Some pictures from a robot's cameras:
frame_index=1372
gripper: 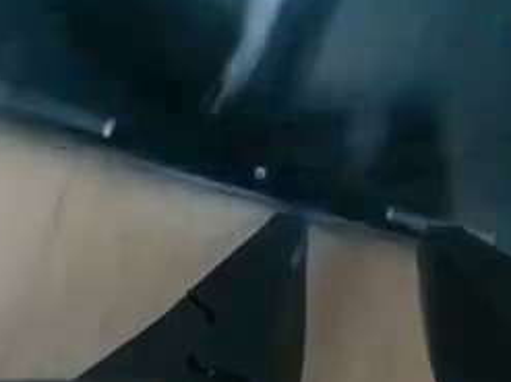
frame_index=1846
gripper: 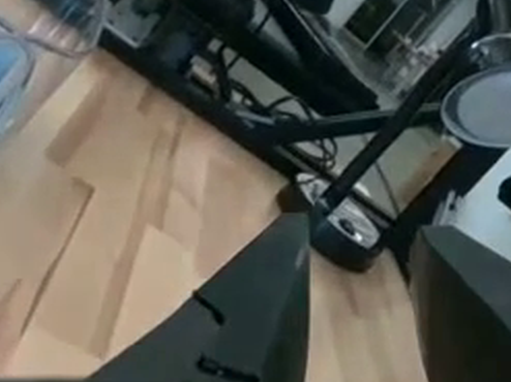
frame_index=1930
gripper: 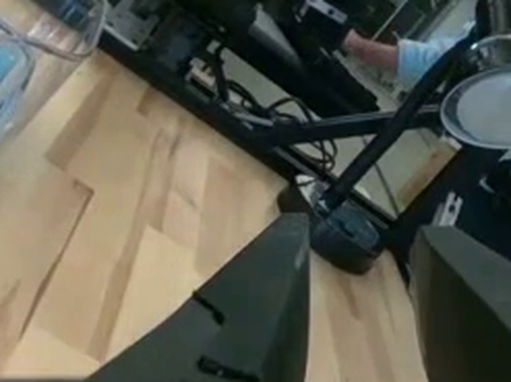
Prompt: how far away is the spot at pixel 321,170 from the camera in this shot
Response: around 75.1 centimeters

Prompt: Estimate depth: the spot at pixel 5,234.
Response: around 34.4 centimeters

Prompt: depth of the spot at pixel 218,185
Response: around 54.5 centimeters

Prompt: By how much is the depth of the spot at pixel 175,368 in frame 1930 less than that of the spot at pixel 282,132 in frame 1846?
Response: 61.2 centimeters

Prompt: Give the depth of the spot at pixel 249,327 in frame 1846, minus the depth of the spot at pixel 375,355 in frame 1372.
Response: -4.2 centimeters

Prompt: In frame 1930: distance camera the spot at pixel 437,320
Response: around 9.1 centimeters

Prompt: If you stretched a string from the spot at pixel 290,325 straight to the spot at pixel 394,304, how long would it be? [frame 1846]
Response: around 53.4 centimeters

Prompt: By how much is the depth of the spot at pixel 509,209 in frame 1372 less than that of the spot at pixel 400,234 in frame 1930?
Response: 61.9 centimeters

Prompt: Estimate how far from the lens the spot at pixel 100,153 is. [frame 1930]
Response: around 46.0 centimeters

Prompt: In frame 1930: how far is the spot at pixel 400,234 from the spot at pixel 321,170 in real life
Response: around 11.2 centimeters

